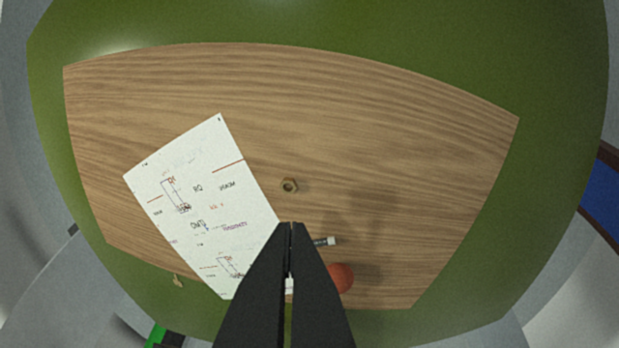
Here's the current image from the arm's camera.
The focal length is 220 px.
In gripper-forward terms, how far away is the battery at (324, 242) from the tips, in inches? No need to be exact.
Something like 2 inches.

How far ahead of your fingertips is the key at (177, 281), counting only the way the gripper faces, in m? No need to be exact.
0.03 meters in the pointing direction.

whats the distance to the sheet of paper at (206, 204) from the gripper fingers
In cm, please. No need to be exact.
Distance is 18 centimeters.

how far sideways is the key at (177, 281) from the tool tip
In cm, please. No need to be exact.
Should be 26 centimeters to the left.

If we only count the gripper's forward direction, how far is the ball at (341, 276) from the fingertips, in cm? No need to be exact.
2 centimeters forward.

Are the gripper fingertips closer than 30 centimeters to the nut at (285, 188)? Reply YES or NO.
YES

